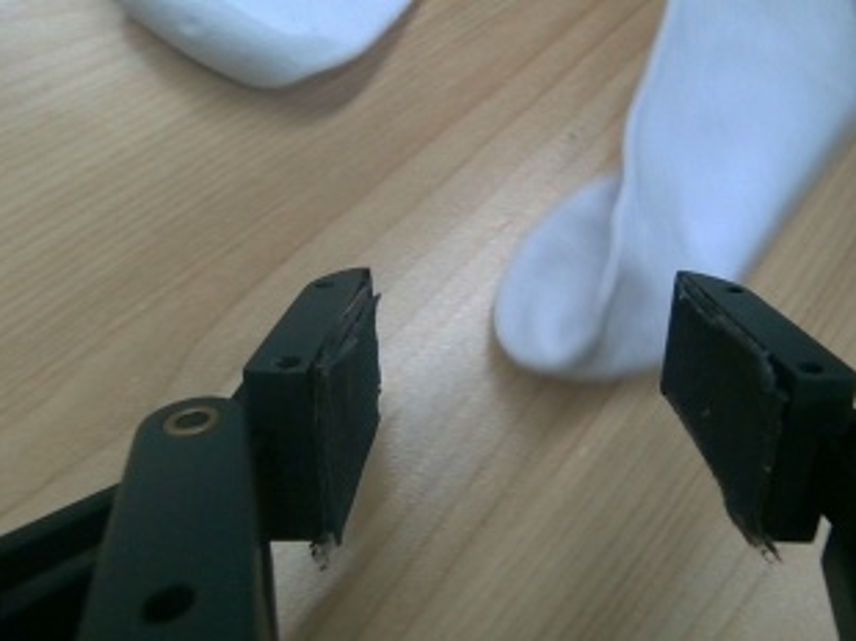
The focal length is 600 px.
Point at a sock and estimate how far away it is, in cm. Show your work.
Position in the image: (757, 89)
Edge pixels: (628, 127), (779, 219)
Size in the image = √((779 - 628)² + (219 - 127)²) = 177 px
Actual size ≈ 4.7 cm
Distance = focal length · actual size / size in the image = 600 · 4.7 / 177 = 15.9 cm
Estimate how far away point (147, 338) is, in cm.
12.6
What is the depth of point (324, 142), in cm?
15.2
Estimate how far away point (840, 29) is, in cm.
18.4
